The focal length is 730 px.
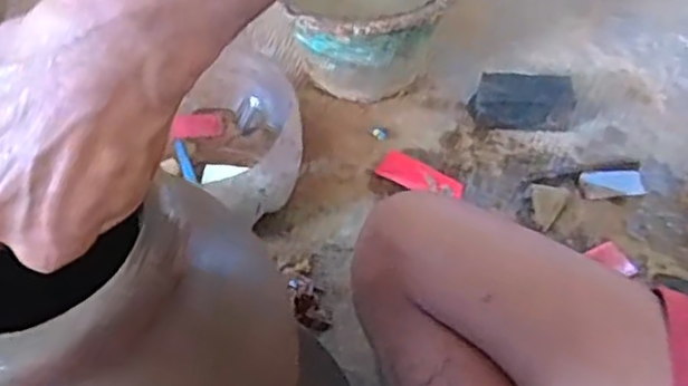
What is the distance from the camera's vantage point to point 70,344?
316mm

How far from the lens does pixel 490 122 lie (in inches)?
36.45

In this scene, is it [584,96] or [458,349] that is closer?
[458,349]

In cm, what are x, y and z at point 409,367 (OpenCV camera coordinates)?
(5.4, 14.3, 60.0)

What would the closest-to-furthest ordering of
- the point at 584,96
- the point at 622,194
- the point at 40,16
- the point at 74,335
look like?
the point at 40,16 → the point at 74,335 → the point at 622,194 → the point at 584,96

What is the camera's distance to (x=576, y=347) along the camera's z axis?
23.43 inches

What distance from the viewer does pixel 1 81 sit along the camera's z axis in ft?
0.913

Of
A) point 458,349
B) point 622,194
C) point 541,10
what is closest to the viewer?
point 458,349

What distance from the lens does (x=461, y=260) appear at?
62.7cm

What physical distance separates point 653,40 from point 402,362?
27.36 inches

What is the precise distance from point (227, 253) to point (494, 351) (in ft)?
0.898

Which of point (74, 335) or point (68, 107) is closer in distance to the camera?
point (68, 107)

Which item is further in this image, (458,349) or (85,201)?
(458,349)

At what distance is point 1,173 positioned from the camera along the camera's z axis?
28.1cm

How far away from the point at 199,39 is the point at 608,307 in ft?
1.478

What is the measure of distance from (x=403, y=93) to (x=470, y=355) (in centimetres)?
47.0

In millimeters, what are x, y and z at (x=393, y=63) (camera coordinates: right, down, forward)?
(62, -161, 907)

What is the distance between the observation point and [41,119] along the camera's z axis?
27.5cm

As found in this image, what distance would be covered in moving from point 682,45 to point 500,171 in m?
0.367

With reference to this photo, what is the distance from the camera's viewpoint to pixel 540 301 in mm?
612

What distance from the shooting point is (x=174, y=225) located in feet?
1.146

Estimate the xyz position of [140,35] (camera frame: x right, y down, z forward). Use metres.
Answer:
(-0.074, -0.058, 0.267)

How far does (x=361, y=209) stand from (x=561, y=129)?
0.943ft
